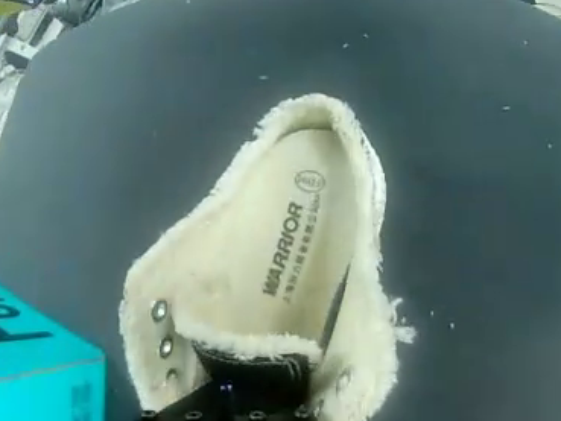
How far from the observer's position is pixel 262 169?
0.165m

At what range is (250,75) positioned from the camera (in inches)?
9.13

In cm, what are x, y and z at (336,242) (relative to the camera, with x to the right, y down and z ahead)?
(2.7, 1.5, 15.3)

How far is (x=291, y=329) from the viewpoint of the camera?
0.148 m

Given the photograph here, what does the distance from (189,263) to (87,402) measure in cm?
18.9

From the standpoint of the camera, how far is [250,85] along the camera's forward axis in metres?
0.230

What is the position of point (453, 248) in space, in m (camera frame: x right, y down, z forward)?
(0.102, 0.017, 0.167)

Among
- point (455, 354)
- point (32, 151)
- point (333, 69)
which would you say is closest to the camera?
point (455, 354)

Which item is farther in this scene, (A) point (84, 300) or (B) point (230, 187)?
(A) point (84, 300)

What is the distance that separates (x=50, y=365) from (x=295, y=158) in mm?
220

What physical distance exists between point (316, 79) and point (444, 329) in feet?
0.584

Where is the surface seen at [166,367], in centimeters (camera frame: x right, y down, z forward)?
(-4.4, 6.1, 10.9)

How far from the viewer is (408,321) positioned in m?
0.166

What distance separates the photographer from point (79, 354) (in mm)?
203

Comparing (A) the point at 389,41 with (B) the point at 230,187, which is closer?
(B) the point at 230,187

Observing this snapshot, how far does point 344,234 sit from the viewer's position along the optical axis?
15.2 cm

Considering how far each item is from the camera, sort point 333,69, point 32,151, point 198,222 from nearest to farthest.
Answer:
point 198,222, point 333,69, point 32,151

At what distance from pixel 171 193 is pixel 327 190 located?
126mm

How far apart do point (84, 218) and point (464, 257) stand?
306mm

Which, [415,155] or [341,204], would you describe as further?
[415,155]

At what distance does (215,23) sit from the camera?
257 mm

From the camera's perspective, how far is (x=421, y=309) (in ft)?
0.544

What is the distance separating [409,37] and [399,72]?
37 millimetres
